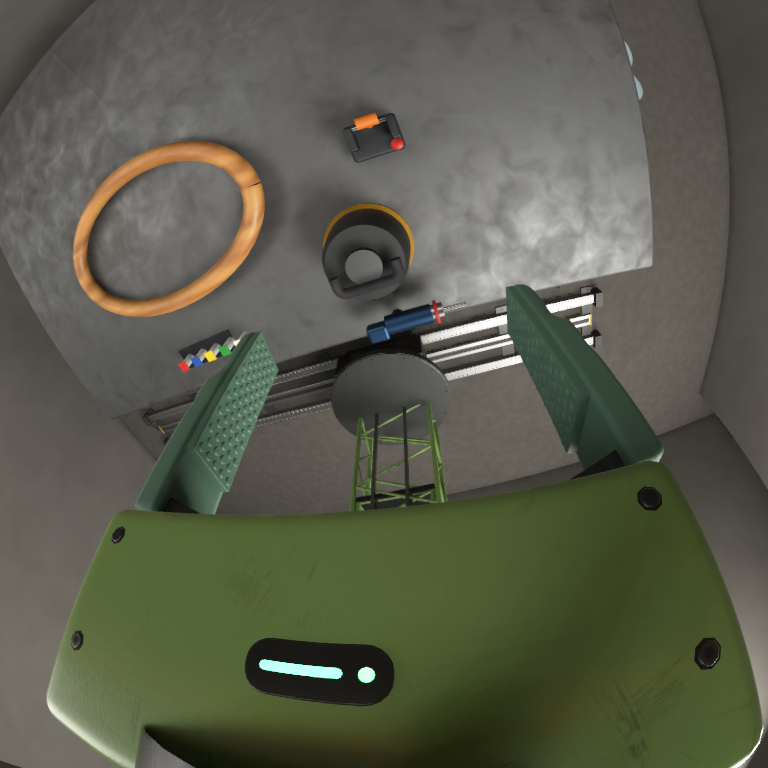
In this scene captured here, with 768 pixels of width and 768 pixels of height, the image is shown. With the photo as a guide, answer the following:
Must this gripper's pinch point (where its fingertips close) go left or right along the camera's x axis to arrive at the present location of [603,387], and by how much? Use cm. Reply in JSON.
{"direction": "right", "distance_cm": 5.4}

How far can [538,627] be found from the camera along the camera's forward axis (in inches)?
1.19

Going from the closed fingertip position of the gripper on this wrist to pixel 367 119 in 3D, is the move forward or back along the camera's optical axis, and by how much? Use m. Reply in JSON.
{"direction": "forward", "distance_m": 0.198}

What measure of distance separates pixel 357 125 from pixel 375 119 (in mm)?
23

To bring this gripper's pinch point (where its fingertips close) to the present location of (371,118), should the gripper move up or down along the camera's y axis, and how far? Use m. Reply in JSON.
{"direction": "up", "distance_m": 0.303}

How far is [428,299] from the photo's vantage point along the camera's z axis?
0.61 metres

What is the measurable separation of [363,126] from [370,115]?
0.02 m

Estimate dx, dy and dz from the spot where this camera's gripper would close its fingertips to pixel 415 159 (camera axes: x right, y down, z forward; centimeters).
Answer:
(4.9, -32.6, 31.9)

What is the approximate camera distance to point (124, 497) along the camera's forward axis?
1.78 meters

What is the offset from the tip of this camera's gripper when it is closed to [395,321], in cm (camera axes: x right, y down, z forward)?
(1.9, -8.1, 42.9)

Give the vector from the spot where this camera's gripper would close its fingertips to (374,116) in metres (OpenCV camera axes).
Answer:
(-0.011, -0.305, 0.195)

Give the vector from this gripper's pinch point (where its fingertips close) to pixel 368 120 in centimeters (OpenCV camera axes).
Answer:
(-1.9, -30.1, 19.8)

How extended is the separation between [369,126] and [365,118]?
0.01 meters

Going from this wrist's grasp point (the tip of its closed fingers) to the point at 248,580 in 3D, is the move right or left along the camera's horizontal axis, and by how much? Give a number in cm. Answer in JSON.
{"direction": "left", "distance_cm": 1.9}

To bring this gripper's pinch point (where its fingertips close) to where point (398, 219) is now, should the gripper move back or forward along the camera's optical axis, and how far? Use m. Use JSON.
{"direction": "forward", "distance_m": 0.370}

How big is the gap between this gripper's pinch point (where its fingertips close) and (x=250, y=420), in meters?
0.07

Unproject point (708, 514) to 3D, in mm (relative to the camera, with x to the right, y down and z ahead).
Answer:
(1956, 787, 1345)

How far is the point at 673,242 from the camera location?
113.9 centimetres

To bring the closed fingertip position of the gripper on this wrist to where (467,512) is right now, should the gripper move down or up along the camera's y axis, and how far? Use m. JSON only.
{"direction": "down", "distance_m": 0.041}

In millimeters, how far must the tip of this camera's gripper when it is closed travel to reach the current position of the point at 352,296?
353
